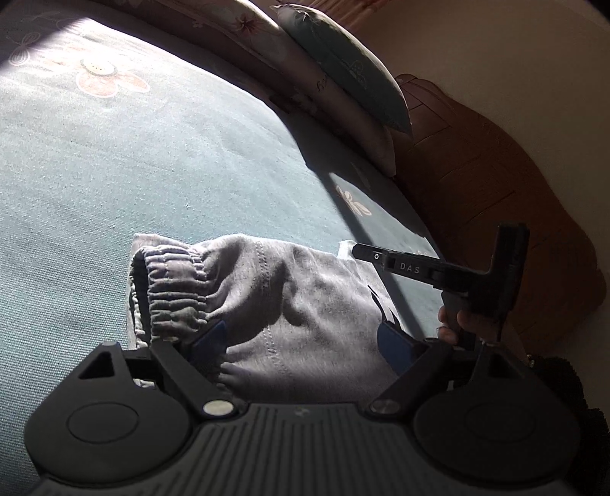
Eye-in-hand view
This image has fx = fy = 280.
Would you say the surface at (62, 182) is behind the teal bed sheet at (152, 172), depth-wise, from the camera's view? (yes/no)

no

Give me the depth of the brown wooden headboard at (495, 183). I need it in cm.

Depth: 103.7 cm.

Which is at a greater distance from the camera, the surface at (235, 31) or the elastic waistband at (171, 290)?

The surface at (235, 31), it's more distant.

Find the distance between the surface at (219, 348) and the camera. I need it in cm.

The surface at (219, 348) sits about 12.9 cm away.

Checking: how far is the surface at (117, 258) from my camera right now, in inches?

Looks like 6.1 in.

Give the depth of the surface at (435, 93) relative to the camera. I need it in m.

It's 1.380 m away.

